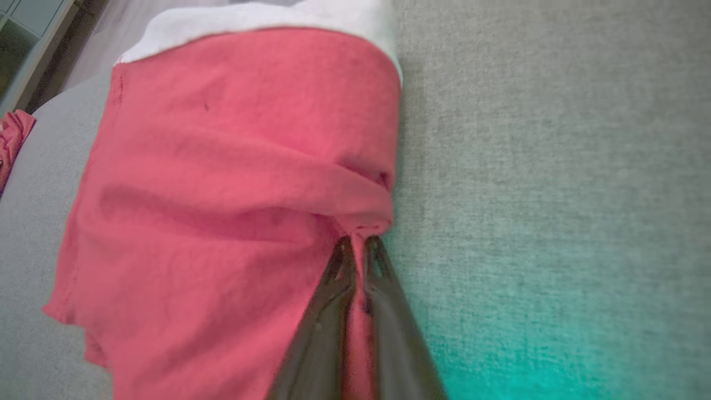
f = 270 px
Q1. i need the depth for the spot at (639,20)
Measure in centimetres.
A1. about 9.9 cm

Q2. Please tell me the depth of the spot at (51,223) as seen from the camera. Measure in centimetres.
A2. about 23.3 cm

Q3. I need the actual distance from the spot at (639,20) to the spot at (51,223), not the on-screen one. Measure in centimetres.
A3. about 41.5 cm

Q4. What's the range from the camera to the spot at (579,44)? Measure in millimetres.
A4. about 100 mm

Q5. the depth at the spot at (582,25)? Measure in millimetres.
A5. about 105 mm

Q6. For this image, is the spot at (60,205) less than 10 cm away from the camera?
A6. no

